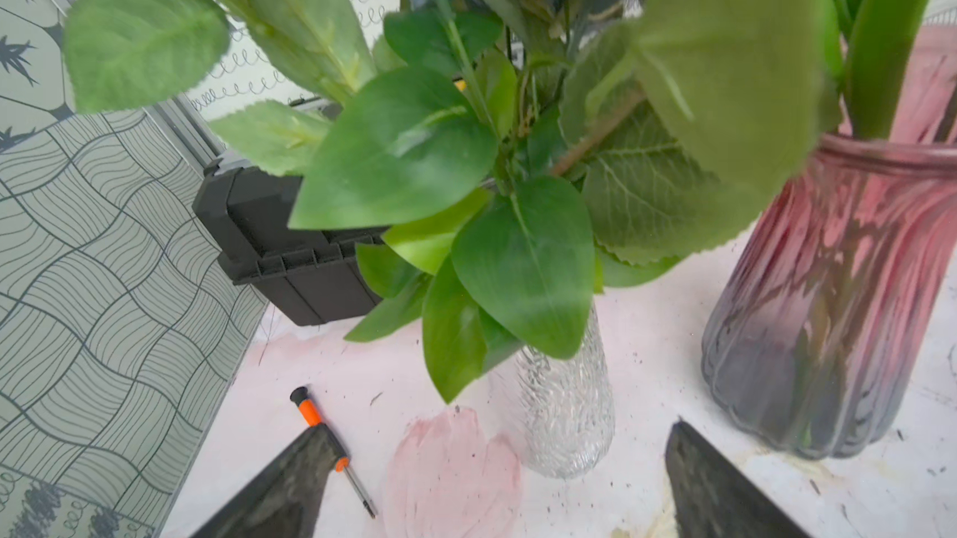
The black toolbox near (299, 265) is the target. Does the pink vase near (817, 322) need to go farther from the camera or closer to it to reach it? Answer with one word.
Farther.
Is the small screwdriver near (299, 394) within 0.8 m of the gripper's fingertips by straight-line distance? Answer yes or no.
Yes.
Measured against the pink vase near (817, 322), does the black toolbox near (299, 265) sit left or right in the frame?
Left.
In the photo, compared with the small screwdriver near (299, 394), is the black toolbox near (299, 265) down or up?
Up.
